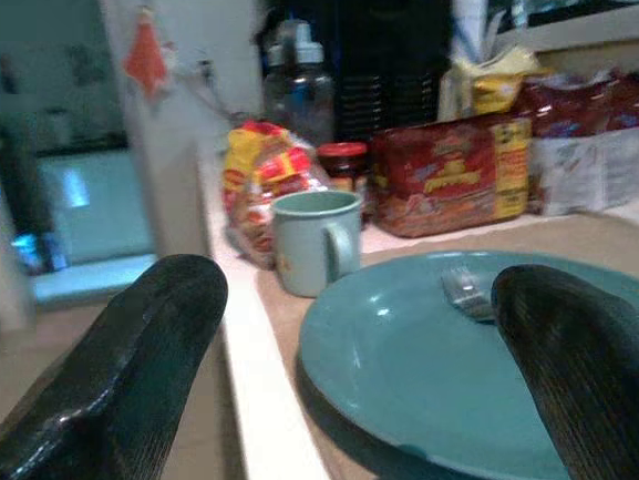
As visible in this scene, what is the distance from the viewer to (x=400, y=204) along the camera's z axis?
50.5 centimetres

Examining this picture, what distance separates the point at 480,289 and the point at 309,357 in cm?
16.0

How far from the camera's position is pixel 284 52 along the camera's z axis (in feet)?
1.775

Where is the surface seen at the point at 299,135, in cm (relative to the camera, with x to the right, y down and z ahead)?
(-2.5, -13.1, 56.7)

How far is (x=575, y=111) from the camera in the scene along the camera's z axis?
1.692ft

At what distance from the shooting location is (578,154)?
0.519m

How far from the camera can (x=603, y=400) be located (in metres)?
0.066

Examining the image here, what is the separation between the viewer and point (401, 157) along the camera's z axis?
0.490m

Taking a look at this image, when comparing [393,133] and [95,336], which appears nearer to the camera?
[95,336]

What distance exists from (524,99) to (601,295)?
1.747 feet

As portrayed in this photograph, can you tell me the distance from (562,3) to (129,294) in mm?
881

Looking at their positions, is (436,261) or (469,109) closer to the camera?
(436,261)

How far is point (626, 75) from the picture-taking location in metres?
0.545

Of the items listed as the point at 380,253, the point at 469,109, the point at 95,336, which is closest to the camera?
the point at 95,336

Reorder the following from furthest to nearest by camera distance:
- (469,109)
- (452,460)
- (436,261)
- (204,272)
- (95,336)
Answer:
(469,109)
(436,261)
(452,460)
(204,272)
(95,336)

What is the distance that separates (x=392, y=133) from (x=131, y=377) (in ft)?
1.536

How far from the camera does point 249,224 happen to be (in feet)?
1.453

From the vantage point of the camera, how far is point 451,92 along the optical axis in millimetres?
667

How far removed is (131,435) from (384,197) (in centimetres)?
47.8

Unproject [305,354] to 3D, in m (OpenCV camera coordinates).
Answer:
(-0.008, 0.064, 0.252)

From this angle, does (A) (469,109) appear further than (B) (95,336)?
Yes

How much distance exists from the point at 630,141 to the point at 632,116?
1.14 inches

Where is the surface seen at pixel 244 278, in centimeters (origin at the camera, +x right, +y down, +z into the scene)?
(-7.4, 3.8, 44.2)
